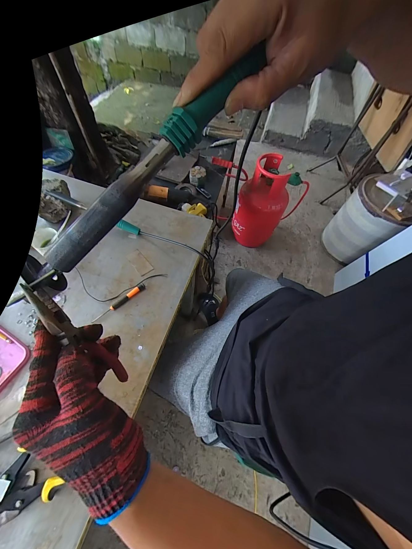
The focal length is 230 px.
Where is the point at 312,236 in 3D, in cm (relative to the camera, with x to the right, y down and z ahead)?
(82.8, -29.6, 174.8)

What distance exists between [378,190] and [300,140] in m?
1.487

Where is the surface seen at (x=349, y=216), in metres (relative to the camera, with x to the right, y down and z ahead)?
(0.890, -0.359, 1.398)

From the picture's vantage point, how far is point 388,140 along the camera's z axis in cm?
158.3

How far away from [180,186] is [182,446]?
1.159m

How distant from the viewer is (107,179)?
5.244 feet

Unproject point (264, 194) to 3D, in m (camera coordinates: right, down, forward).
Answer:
(0.335, -0.457, 1.296)

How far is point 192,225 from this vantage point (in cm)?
68.9

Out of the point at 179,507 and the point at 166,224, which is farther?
the point at 166,224

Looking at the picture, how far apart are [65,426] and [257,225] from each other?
54.61 inches

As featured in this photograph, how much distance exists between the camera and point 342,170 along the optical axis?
7.227 ft

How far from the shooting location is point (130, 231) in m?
0.639

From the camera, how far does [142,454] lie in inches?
8.00

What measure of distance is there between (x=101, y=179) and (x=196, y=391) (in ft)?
5.294

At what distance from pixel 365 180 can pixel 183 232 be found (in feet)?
4.456

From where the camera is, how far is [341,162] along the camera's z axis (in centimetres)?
217.9

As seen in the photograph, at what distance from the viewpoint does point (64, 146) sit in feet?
4.398

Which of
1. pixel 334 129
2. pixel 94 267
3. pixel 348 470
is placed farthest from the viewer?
pixel 334 129

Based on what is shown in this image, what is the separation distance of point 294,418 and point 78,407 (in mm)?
245

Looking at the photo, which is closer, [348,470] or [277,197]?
[348,470]

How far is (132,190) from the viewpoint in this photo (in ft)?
0.611

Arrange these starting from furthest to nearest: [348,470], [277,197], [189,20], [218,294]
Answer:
[189,20], [218,294], [277,197], [348,470]
